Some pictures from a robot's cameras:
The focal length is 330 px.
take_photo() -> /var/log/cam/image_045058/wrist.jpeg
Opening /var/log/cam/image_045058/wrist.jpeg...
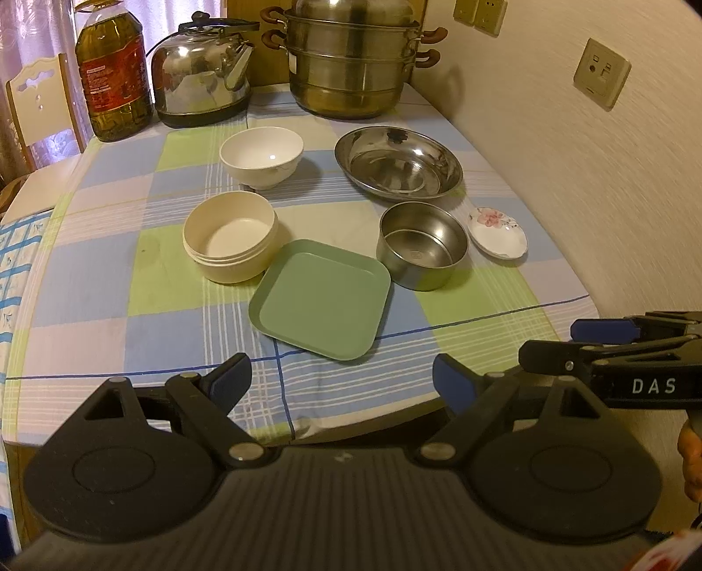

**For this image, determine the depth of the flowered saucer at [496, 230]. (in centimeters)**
46.9 cm

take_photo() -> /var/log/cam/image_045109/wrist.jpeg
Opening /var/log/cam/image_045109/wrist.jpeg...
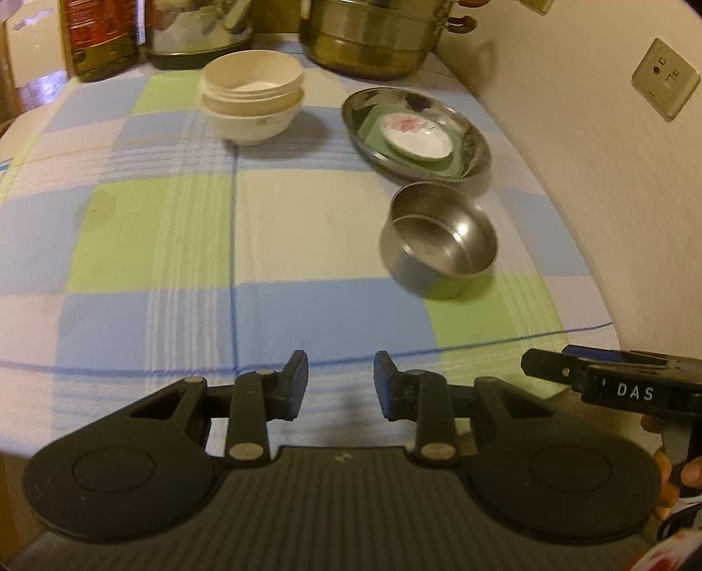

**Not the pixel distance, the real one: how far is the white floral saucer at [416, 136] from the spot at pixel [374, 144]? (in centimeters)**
7.4 cm

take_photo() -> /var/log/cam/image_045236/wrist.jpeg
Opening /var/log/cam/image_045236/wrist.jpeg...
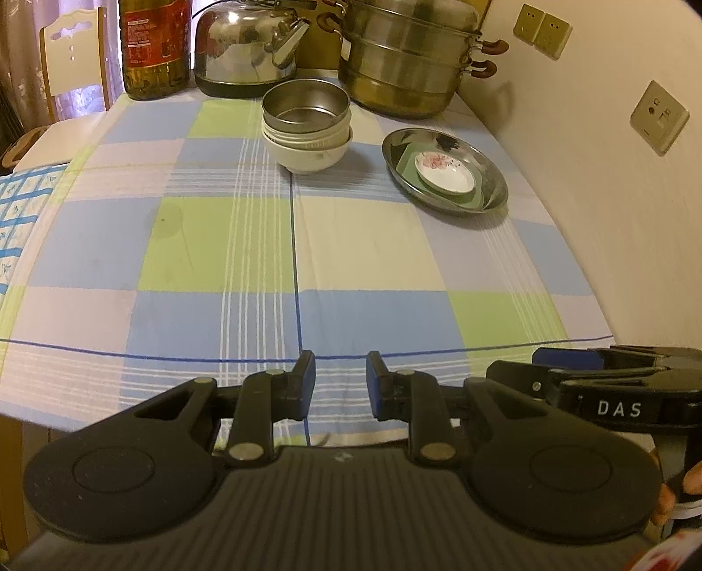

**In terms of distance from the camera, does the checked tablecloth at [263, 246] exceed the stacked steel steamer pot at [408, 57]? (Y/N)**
N

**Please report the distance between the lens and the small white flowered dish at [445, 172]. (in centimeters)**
50.4 cm

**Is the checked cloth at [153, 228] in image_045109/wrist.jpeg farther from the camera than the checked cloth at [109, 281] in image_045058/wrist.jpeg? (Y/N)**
N

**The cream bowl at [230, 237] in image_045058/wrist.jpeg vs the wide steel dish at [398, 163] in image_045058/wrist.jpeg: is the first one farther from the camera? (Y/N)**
N

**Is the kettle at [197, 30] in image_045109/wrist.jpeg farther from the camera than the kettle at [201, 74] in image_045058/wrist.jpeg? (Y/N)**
N

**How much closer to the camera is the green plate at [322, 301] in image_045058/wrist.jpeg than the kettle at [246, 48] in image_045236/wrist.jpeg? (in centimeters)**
11.9 cm

